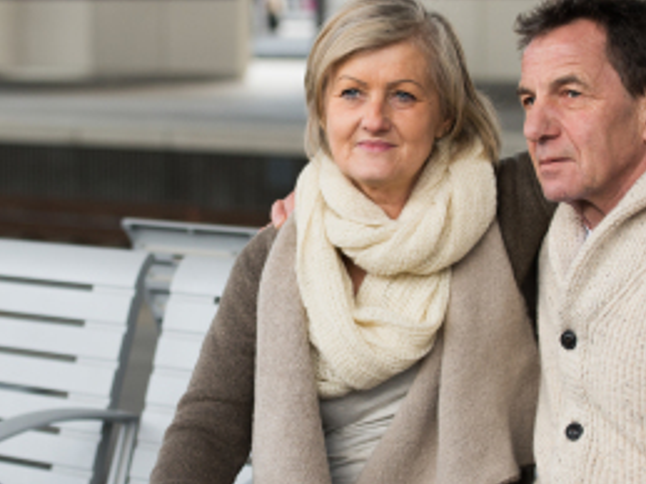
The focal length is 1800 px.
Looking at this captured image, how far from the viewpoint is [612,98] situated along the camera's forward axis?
253cm

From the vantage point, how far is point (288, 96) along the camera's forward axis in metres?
17.4

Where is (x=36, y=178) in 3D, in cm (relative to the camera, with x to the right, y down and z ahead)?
(-204, -45, 1272)

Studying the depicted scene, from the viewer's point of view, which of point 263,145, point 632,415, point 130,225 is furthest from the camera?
point 263,145

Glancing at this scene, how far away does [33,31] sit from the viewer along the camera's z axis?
21.7 m

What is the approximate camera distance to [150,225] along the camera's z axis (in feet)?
16.6

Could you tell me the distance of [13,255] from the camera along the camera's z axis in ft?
13.1

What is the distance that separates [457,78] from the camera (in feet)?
9.31

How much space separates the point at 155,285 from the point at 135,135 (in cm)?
753

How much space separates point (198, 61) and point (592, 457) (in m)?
19.1

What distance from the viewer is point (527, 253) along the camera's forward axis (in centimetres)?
282

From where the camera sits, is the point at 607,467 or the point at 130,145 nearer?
the point at 607,467

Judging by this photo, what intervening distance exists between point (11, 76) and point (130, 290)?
1845 centimetres

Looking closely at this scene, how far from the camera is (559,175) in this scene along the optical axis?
2.56m

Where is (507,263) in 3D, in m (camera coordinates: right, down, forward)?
(0.28, 0.03, 2.79)

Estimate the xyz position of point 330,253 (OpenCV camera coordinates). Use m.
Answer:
(0.01, 0.02, 2.80)

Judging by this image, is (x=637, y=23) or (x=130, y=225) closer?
(x=637, y=23)

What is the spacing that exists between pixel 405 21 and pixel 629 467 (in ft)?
2.60

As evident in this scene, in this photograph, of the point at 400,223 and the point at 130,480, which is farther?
the point at 130,480

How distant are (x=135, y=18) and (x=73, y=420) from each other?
18010 millimetres

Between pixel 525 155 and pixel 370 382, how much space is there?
1.61 ft

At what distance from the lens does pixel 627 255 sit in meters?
2.47

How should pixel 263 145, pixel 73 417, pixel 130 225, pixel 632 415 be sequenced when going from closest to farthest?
pixel 632 415 < pixel 73 417 < pixel 130 225 < pixel 263 145
